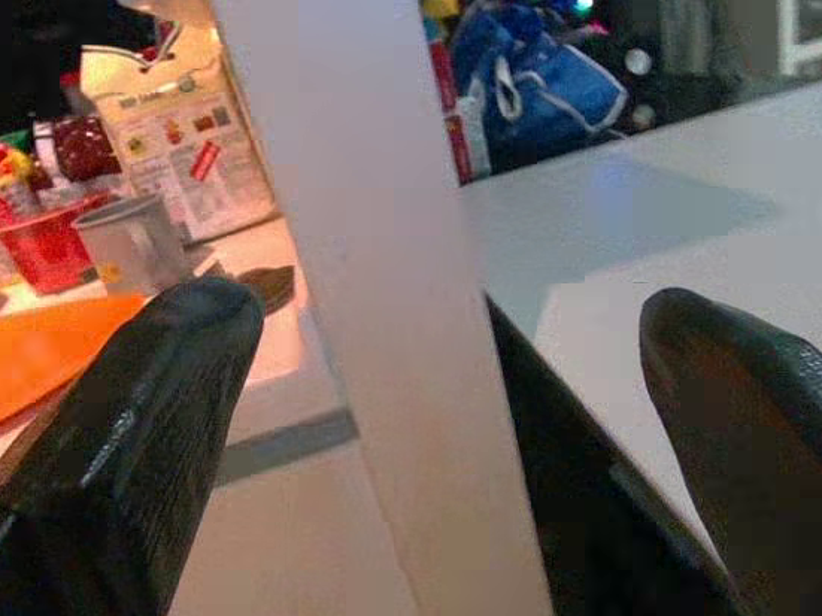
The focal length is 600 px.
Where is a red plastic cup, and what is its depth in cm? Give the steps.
Pixel: (44, 237)
Edges: (49, 212), (74, 285)
Size in pixels = √((74 − 49)² + (285 − 212)²) = 77 px
Actual size ≈ 8.0 cm
Depth = focal length × actual size ÷ size in pixels = 600 × 8.0 ÷ 77 = 62.3 cm
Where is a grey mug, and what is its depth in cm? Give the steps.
Pixel: (142, 243)
Edges: (95, 266), (173, 228)
Size in pixels = √((173 − 95)² + (266 − 228)²) = 87 px
Actual size ≈ 7.4 cm
Depth = focal length × actual size ÷ size in pixels = 600 × 7.4 ÷ 87 = 51.0 cm
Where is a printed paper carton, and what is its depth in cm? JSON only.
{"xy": [179, 139], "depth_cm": 61.8}
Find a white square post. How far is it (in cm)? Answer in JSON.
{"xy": [364, 275], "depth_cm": 32.7}
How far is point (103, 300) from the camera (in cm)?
51.3
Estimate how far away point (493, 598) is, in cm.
42.0
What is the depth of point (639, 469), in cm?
30.0
